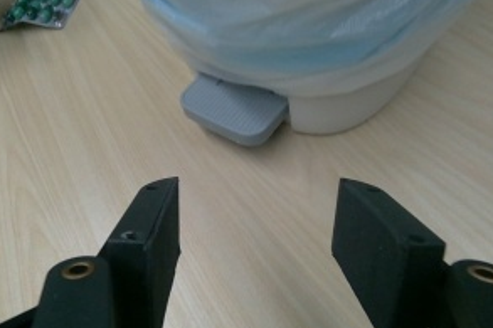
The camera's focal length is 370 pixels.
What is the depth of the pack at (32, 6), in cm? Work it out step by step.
True size ≈ 6.6 cm
Edges: (9, 8), (76, 4)
Size in the image = √((76 − 9)² + (8 − 4)²) = 67 px
Depth = focal length × true size / size in the image = 370 × 6.6 / 67 = 36.4 cm
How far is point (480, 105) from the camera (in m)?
0.235
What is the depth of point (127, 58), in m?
0.322
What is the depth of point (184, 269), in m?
0.215
